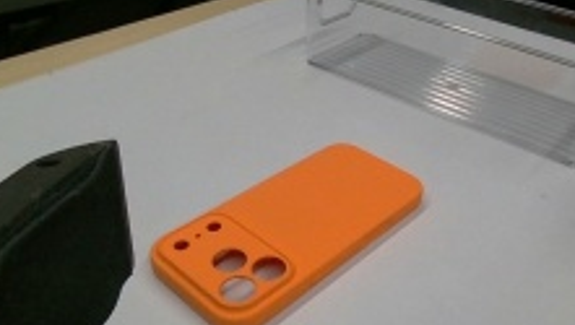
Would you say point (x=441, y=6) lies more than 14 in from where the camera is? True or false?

True.

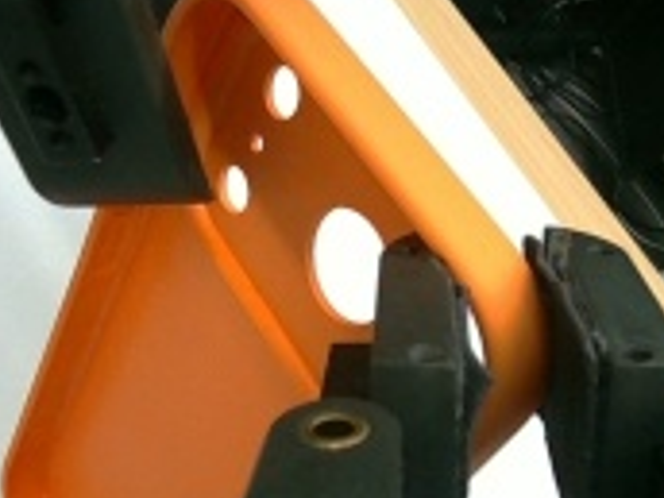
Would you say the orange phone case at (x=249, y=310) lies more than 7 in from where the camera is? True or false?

False.

